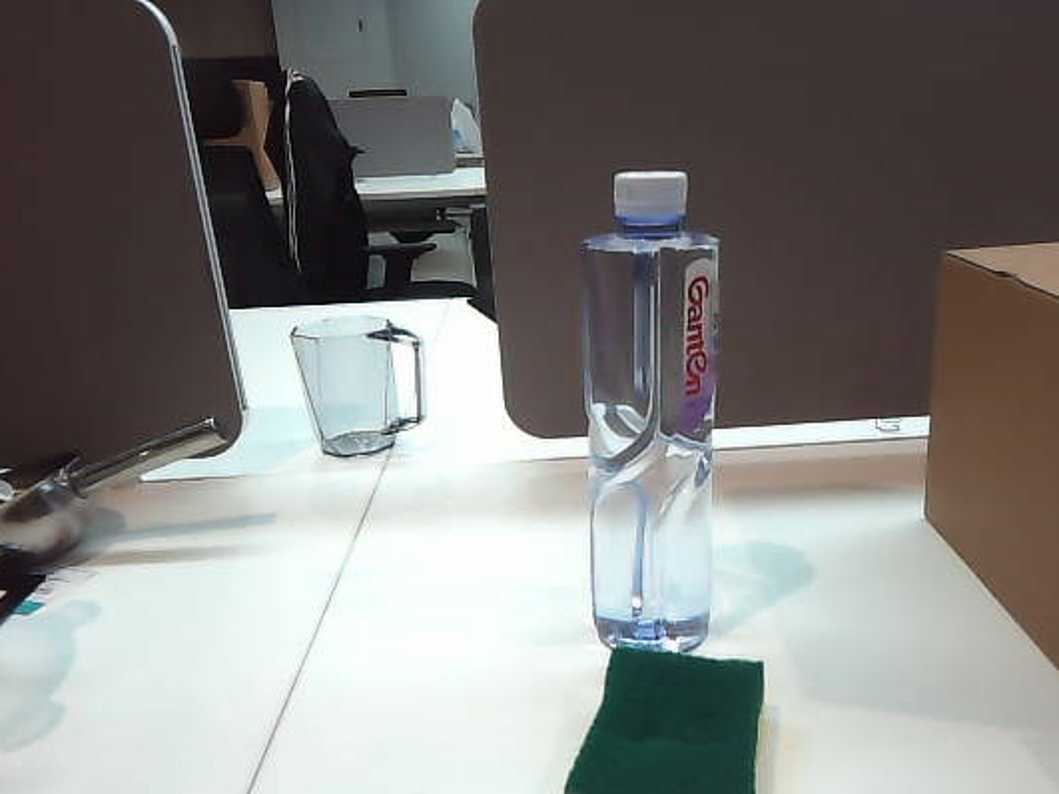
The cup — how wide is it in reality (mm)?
100 mm, roughly.

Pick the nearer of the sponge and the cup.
The sponge is closer to the camera.

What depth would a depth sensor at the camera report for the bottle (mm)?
Around 412 mm.

